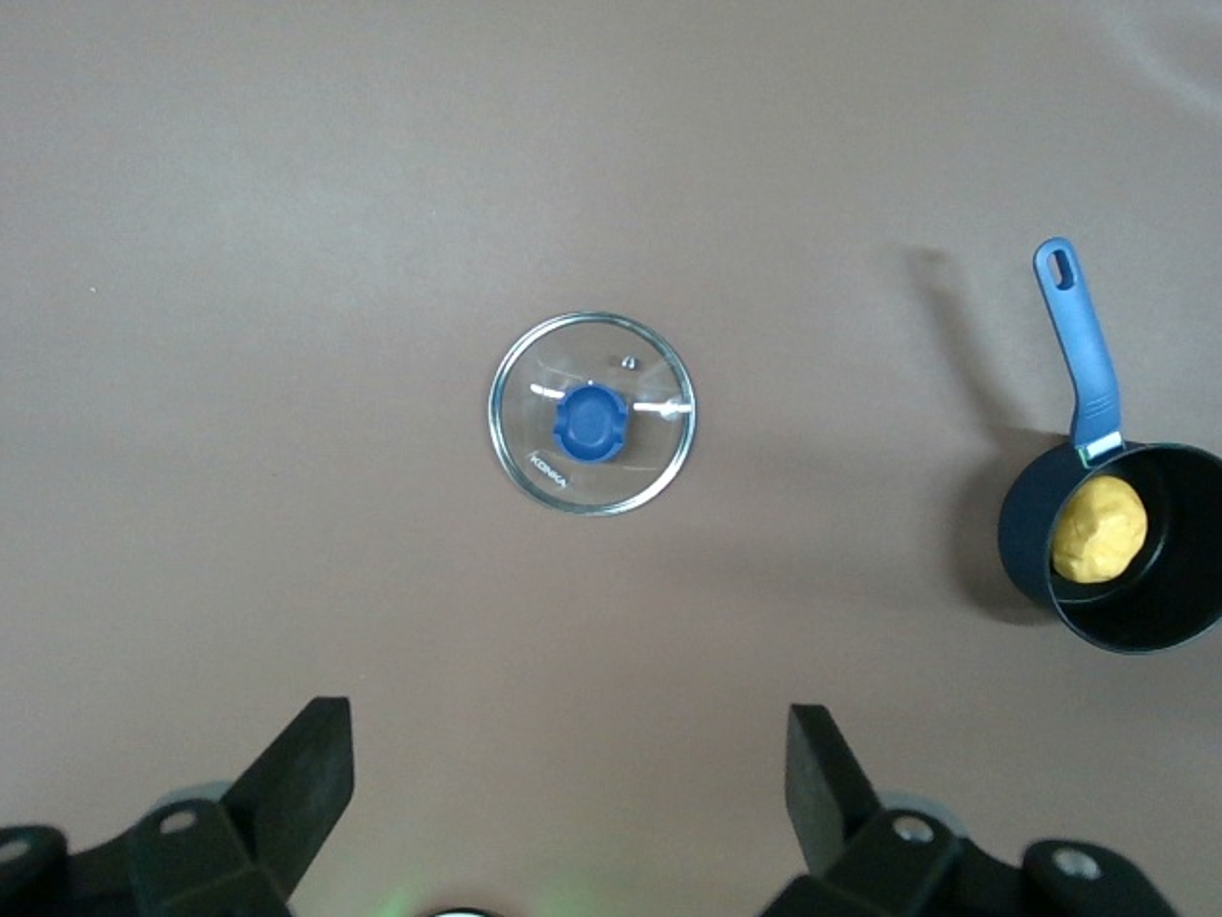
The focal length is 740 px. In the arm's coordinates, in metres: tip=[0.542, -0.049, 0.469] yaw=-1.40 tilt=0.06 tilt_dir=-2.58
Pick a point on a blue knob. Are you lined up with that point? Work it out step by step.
Blue knob: pixel (592, 411)
Going straight down, the gripper lands at: (593, 462)
Offset right in the image ~ 0.001 m
Offset up in the image ~ 0.048 m
Image right, in the arm's axes = (cos(yaw), sin(yaw)) = (cos(-1.40), sin(-1.40)) = (0.170, -0.985)
Image up, in the arm's axes = (-sin(yaw), cos(yaw)) = (0.985, 0.170)
Move = offset right * image right + offset up * image up = 0.001 * (0.170, -0.985) + 0.048 * (0.985, 0.170) = (0.047, 0.007) m
New position = tip + move = (0.542, -0.049) + (0.047, 0.007) = (0.589, -0.042) m
Distance to move = sqrt(0.047**2 + 0.007**2) = 0.048 m
Lined up (within 0.02 m)? 0.048 >= 0.02, so no
